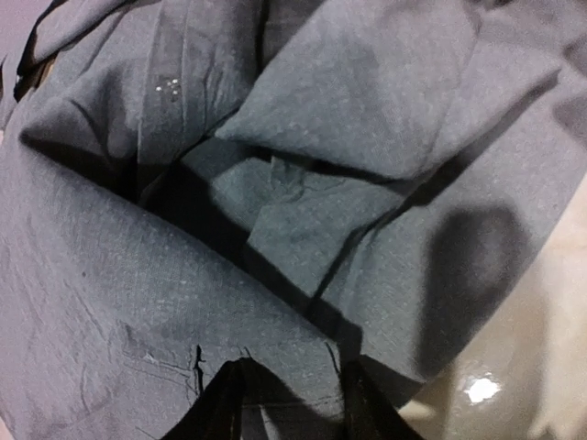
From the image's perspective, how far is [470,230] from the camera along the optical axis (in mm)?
89

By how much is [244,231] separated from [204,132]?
38 millimetres

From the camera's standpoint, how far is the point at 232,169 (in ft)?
0.387

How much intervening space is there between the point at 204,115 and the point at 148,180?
0.104ft

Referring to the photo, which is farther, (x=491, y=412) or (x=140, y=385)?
(x=140, y=385)

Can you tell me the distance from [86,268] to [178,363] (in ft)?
0.246

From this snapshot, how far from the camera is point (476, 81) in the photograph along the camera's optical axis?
0.075 m

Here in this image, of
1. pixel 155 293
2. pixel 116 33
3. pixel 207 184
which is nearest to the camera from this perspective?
pixel 155 293

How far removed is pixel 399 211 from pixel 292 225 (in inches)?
1.39

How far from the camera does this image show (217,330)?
0.227ft

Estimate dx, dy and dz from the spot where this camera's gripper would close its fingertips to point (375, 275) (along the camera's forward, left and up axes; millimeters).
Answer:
(5, -27, 33)

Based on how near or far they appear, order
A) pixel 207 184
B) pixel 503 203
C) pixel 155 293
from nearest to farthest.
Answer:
pixel 155 293, pixel 503 203, pixel 207 184

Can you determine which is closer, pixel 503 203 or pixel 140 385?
pixel 503 203

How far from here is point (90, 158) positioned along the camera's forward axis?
0.079m

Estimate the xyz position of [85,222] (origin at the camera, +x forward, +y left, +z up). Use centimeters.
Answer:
(6.1, 4.7, -0.2)

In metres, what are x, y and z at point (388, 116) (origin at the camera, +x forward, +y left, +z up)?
(0.075, -0.025, 0.025)

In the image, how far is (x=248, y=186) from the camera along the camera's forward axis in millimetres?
114

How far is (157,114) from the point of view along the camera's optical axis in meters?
0.085

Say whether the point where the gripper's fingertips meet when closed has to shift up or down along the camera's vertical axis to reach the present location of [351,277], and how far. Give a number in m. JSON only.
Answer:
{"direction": "up", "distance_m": 0.032}

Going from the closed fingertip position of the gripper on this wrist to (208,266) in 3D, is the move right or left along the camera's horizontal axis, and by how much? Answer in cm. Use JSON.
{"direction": "left", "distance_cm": 2.0}

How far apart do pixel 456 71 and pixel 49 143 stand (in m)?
0.116

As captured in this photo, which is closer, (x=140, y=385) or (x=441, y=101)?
(x=441, y=101)

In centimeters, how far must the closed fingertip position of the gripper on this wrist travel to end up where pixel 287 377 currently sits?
1.2

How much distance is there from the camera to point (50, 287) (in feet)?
0.532

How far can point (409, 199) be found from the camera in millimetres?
97

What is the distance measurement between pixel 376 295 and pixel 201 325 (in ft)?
0.185

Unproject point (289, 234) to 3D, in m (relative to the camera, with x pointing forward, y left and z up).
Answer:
(0.096, 0.001, -0.006)
